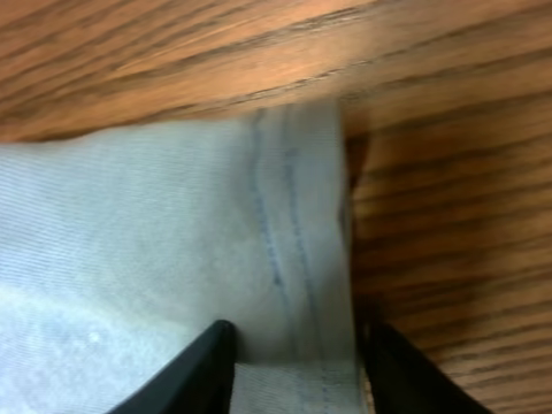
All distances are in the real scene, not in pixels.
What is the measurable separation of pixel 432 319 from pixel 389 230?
26 mm

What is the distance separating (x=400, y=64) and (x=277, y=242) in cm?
4.8

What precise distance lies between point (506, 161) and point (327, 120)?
0.042 metres

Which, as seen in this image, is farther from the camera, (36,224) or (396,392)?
(36,224)

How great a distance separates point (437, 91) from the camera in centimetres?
8.0

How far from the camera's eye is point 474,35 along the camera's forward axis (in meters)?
0.077

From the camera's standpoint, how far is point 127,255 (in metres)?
0.093

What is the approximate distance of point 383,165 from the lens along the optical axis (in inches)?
3.39

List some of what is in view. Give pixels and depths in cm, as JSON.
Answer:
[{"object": "shirt", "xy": [108, 230], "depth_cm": 9.2}]

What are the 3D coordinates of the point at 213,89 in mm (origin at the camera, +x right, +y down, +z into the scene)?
(-15, -28, 90)

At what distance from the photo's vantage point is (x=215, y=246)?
0.088 m

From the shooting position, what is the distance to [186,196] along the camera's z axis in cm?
8.6

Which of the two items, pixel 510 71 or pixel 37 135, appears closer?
pixel 510 71

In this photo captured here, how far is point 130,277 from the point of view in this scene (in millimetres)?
94

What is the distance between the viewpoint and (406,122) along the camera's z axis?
0.273ft

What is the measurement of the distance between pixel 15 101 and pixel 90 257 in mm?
46

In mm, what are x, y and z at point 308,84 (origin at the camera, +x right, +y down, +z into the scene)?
(8, -28, 86)
